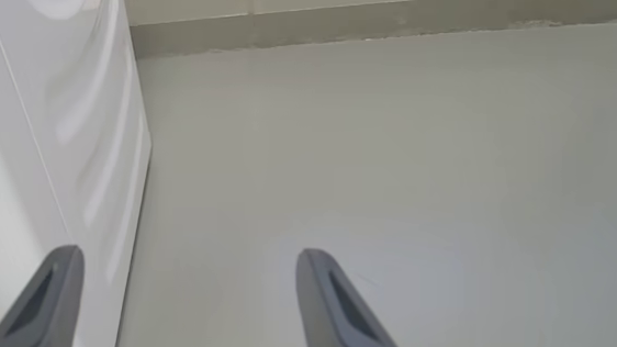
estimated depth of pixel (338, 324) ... 95 millimetres.
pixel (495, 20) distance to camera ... 1079 millimetres.
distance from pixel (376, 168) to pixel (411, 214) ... 96 millimetres.
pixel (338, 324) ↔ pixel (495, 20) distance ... 1077 millimetres.
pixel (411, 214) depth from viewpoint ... 702 millimetres.
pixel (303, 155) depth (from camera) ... 797 millimetres.
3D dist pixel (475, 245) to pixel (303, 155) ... 252 millimetres.
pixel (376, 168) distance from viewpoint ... 773 millimetres.
